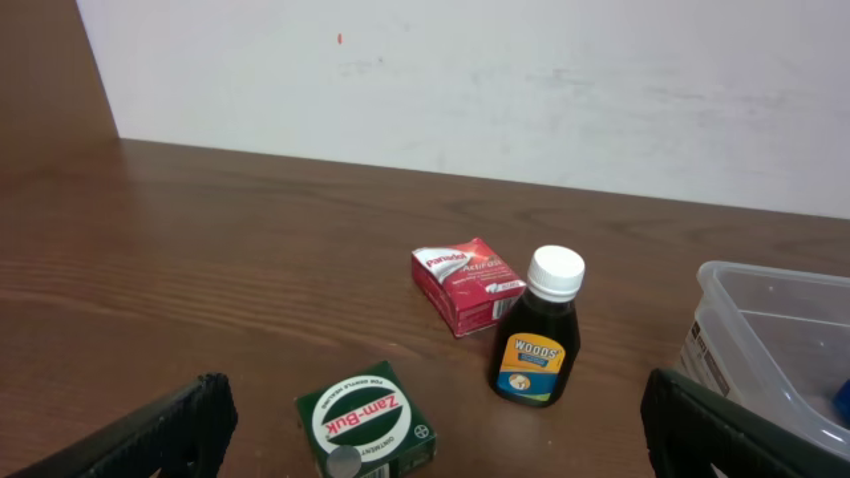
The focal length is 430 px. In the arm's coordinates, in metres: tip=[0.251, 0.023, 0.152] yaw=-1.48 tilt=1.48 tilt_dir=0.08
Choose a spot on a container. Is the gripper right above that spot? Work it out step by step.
Container: pixel (765, 351)
Where the gripper would land: below the picture
Gap right in the picture ≈ 0.169 m
Gap up in the picture ≈ 0.084 m
Picture right, in the arm's axes = (cos(yaw), sin(yaw)) = (cos(-1.48), sin(-1.48)) = (0.091, -0.996)
Picture up, in the arm's axes = (-sin(yaw), cos(yaw)) = (0.996, 0.091)
Move = gap right × picture right + gap up × picture up = 0.169 × (0.091, -0.996) + 0.084 × (0.996, 0.091) = (0.099, -0.161) m
Target = tip + move = (0.251, 0.023) + (0.099, -0.161) = (0.350, -0.138) m
Distance to move = √(0.099² + (-0.161)²) = 0.189 m
Lined up (within 0.02 m)? 0.189 ≥ 0.02, so no
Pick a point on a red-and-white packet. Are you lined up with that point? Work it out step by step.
Red-and-white packet: pixel (465, 278)
Where the gripper would land: below the picture
Gap right in the picture ≈ 0.042 m
Gap up in the picture ≈ 0.220 m
Picture right, in the arm's axes = (cos(yaw), sin(yaw)) = (cos(-1.48), sin(-1.48)) = (0.091, -0.996)
Picture up, in the arm's axes = (-sin(yaw), cos(yaw)) = (0.996, 0.091)
Move = gap right × picture right + gap up × picture up = 0.042 × (0.091, -0.996) + 0.220 × (0.996, 0.091) = (0.223, -0.022) m
Target = tip + move = (0.251, 0.023) + (0.223, -0.022) = (0.474, 0.001) m
Distance to move = √(0.223² + (-0.022)²) = 0.224 m
Lined up (within 0.02 m)? 0.224 ≥ 0.02, so no
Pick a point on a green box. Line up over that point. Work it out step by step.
Green box: pixel (361, 417)
Where the gripper would land: below the picture
Gap right in the picture ≈ -0.026 m
Gap up in the picture ≈ 0.094 m
Picture right, in the arm's axes = (cos(yaw), sin(yaw)) = (cos(-1.48), sin(-1.48)) = (0.091, -0.996)
Picture up, in the arm's axes = (-sin(yaw), cos(yaw)) = (0.996, 0.091)
Move = gap right × picture right + gap up × picture up = -0.026 × (0.091, -0.996) + 0.094 × (0.996, 0.091) = (0.091, 0.034) m
Target = tip + move = (0.251, 0.023) + (0.091, 0.034) = (0.342, 0.057) m
Distance to move = √(0.091² + 0.034²) = 0.097 m
Lined up to begin with (within 0.02 m)? 0.097 ≥ 0.02, so no
